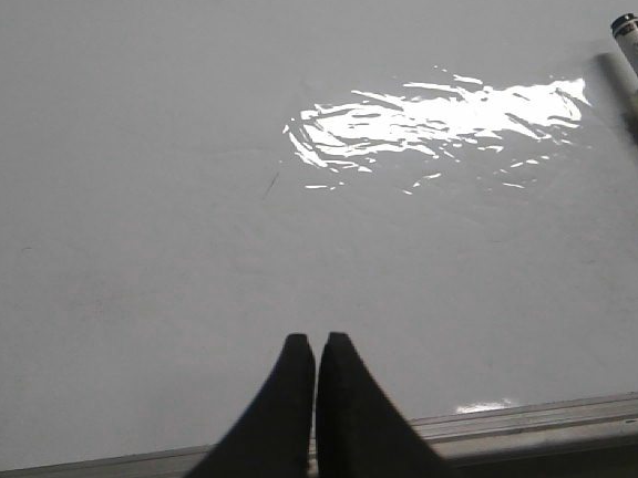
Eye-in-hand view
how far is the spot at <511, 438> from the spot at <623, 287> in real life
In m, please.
0.096 m.
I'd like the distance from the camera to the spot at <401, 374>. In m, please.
0.266 m.
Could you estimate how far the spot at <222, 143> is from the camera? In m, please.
0.300 m.
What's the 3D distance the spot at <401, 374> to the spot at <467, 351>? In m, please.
0.035 m.
